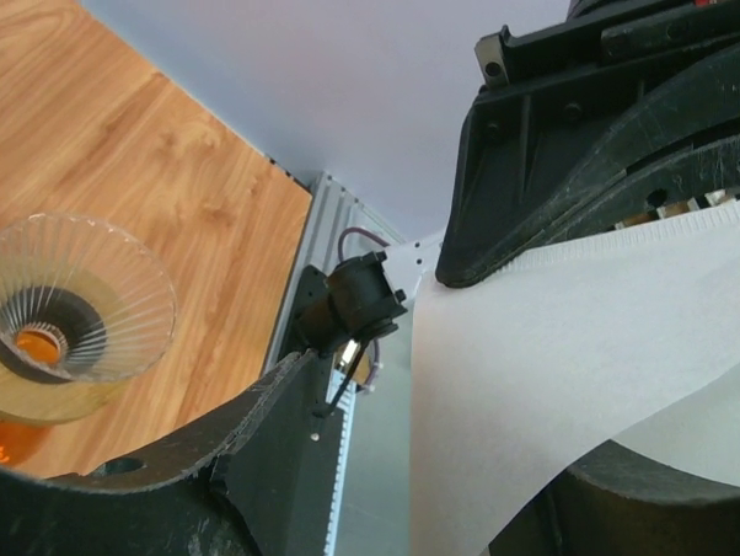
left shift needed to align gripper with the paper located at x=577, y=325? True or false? False
